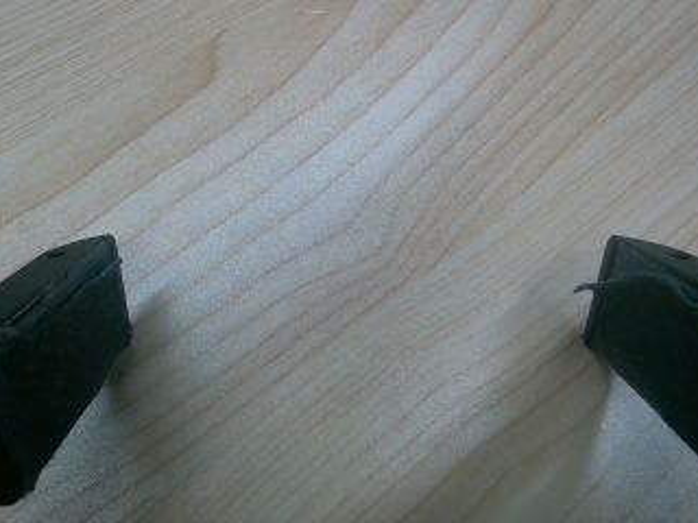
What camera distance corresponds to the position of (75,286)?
69 millimetres

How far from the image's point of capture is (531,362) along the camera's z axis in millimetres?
96

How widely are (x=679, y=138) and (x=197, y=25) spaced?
0.128 meters

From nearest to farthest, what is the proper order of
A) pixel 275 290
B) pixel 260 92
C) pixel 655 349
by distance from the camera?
1. pixel 655 349
2. pixel 275 290
3. pixel 260 92

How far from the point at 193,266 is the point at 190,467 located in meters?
0.040

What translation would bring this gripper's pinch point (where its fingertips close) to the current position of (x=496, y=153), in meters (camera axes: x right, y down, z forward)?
(0.032, -0.028, 0.004)

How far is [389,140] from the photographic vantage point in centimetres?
11.6

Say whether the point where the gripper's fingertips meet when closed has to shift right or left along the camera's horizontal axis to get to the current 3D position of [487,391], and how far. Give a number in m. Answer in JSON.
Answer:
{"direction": "right", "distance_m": 0.024}

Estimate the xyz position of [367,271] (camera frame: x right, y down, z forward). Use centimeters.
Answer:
(0.4, 0.2, 10.2)

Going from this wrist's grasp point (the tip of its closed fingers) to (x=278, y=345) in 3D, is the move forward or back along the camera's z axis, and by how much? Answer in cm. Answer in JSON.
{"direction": "back", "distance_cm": 1.8}

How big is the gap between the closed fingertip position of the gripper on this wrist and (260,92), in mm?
52

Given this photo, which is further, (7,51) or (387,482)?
(7,51)

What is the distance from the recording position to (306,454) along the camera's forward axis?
8.7 cm

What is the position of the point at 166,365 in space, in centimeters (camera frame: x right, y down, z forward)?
(-3.6, 2.0, 9.1)

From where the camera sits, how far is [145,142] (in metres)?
0.111

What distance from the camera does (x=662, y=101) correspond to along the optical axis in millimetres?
126

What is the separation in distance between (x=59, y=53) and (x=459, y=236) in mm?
114

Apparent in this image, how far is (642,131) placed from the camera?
0.122 meters

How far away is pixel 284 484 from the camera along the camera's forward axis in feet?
0.277

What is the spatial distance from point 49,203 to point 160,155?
0.089 ft

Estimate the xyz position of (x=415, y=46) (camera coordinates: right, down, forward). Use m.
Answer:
(0.018, -0.058, 0.129)

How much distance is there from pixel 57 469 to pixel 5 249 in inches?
1.92

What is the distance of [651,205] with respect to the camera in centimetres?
11.3

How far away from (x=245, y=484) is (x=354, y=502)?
2.0 cm

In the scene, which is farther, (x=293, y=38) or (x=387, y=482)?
(x=293, y=38)

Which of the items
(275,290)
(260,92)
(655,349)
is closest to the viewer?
(655,349)

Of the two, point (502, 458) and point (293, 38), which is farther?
point (293, 38)
